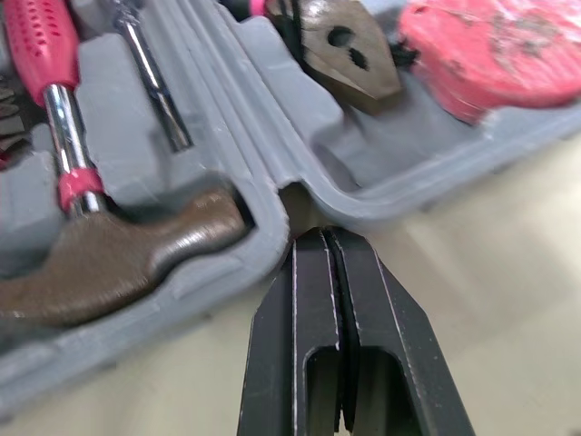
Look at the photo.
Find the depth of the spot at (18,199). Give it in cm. The depth is 10.1 cm.
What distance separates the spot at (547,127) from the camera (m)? Depth: 0.093 m.
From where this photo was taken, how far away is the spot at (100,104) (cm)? 11.2 cm.
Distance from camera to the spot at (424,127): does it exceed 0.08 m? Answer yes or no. Yes.
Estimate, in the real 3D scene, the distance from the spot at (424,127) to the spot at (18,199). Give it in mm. The distance is about 118 mm.
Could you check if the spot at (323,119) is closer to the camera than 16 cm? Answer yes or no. Yes.
